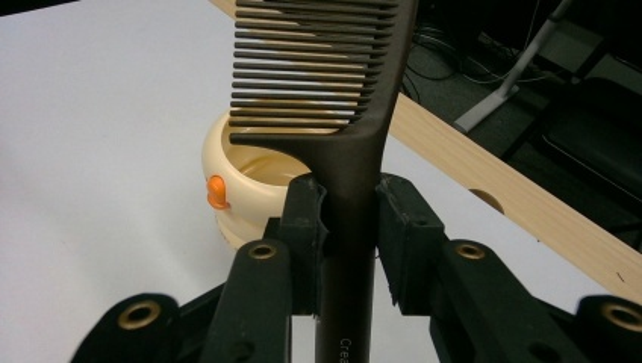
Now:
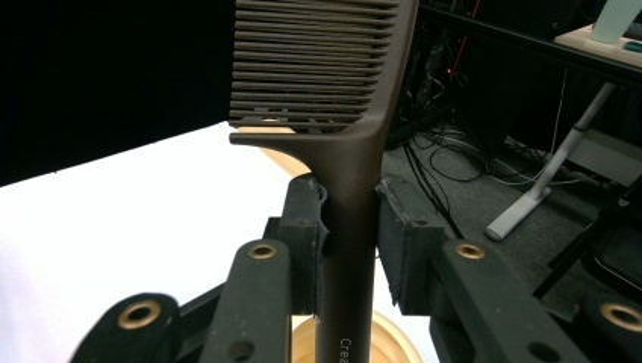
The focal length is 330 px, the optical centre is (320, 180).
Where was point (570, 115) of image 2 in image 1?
[548, 5]
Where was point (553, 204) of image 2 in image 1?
[518, 102]
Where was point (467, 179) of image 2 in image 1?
[440, 77]
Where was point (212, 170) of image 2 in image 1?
[169, 24]
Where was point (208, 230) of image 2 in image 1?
[168, 75]
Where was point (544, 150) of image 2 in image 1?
[518, 49]
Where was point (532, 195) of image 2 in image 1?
[500, 93]
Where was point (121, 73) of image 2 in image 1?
out of view
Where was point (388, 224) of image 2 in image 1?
on the gripper
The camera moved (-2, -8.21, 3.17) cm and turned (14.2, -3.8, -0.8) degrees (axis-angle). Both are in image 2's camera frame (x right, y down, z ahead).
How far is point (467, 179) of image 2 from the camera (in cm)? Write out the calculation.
In image 1: (440, 77)
Lens distortion: small
Corrected for the turn = (440, 77) rotated by (-14.2, 3.8, 0.8) degrees = (460, 162)
Parallax in y = 162 - 179 = -17 px
Pixels from centre = 162 - 180 = -18 px
Depth = (focal length × move down - pixels from centre × move ahead) / parallax = (330 × (-8.21) - (-18) × 3.17) / (-17) = (-2709.3 - (-57.06)) / (-17) = -2652.24 / (-17) = 156.0 cm
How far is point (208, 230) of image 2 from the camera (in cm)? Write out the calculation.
In image 1: (168, 75)
Lens distortion: small
Corrected for the turn = (168, 75) rotated by (-14.2, 3.8, 0.8) degrees = (201, 160)
Parallax in y = 160 - 230 = -70 px
Pixels from centre = 160 - 180 = -20 px
Depth = (focal length × move down - pixels from centre × move ahead) / parallax = (330 × (-8.21) - (-20) × 3.17) / (-70) = (-2709.3 - (-63.4)) / (-70) = -2645.9 / (-70) = 37.8 cm
